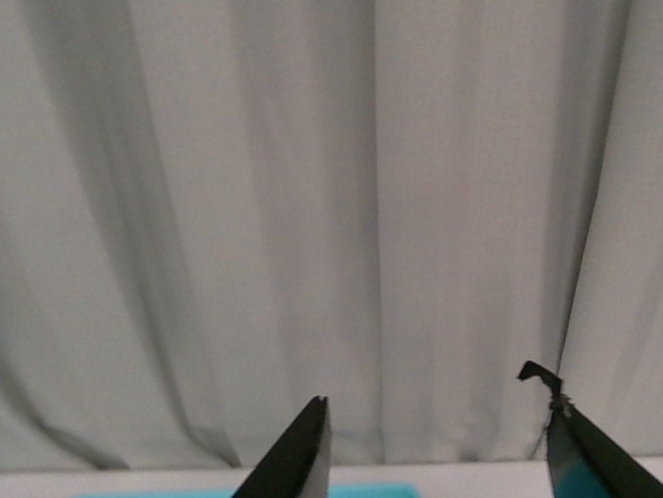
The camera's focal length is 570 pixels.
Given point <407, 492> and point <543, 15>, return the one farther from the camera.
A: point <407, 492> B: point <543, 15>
A: point <407, 492>
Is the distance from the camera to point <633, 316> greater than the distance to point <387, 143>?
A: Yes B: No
A: Yes
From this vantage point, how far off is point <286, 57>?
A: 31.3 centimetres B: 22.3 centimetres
A: 31.3 centimetres
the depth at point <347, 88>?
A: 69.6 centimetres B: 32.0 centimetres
B: 32.0 centimetres
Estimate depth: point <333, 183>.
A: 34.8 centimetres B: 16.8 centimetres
A: 34.8 centimetres
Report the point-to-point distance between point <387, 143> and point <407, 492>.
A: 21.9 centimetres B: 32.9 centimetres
A: 21.9 centimetres
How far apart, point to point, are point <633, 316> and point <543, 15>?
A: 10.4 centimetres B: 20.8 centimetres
B: 20.8 centimetres
